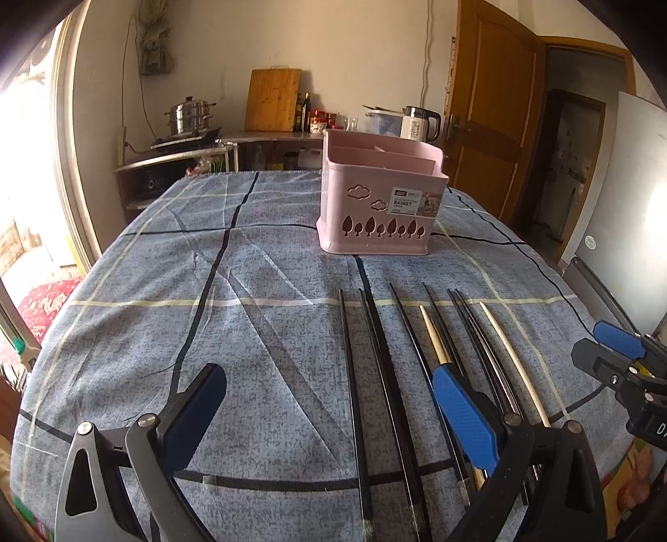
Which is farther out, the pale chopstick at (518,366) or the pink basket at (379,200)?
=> the pink basket
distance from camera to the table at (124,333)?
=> 18.3 cm
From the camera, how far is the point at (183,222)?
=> 34.6 cm
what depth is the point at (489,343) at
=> 21.2 cm
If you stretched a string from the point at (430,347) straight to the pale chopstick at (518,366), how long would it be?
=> 9.7 cm
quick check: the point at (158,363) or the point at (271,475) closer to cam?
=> the point at (271,475)
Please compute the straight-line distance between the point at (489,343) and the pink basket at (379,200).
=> 19.5 cm
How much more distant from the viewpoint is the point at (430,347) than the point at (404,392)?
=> 3.5 cm
